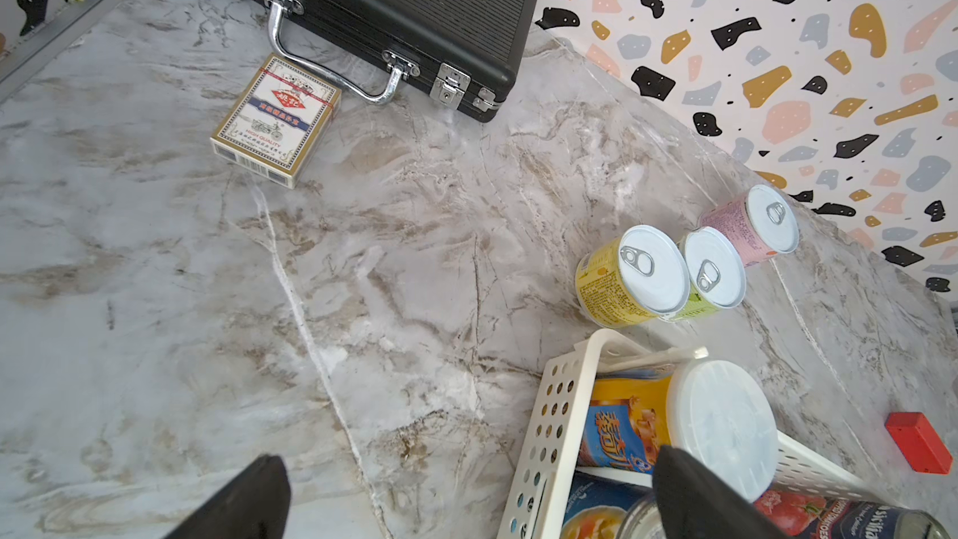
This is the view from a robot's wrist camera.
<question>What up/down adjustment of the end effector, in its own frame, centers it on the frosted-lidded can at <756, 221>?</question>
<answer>Down by 6.3 cm.</answer>
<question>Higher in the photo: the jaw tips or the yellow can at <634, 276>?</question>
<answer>The yellow can at <634, 276>.</answer>
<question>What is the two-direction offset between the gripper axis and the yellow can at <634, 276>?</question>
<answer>Right by 13.4 cm / down by 6.8 cm.</answer>
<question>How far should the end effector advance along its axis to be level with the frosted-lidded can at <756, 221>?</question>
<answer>30.8 cm.</answer>
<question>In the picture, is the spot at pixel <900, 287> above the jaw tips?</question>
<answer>Yes.</answer>
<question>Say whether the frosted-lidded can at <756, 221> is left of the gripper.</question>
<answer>No.</answer>
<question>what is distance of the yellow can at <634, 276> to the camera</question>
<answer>31.4 cm.</answer>
